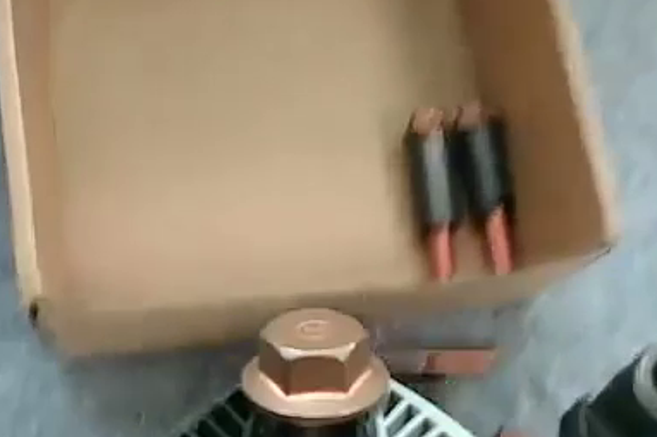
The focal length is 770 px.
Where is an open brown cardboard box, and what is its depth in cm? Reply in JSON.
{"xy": [19, 136], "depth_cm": 21.2}
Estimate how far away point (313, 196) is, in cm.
29.1
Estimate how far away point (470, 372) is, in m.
0.285
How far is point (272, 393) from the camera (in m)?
0.113
